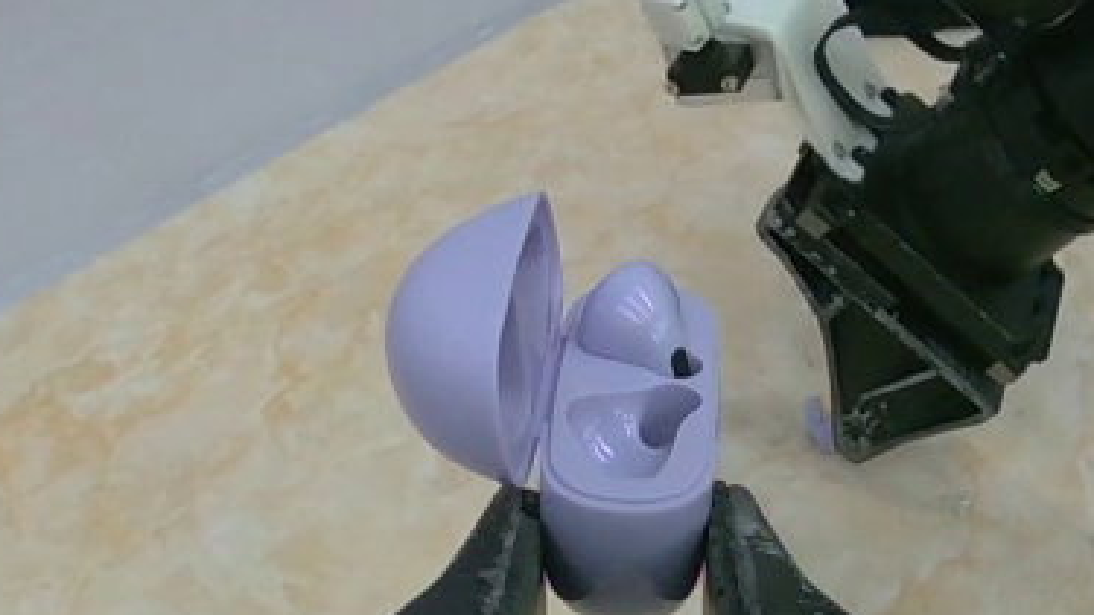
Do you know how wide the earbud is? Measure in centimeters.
1.3
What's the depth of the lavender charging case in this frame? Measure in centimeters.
11.9
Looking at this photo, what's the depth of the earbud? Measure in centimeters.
14.2
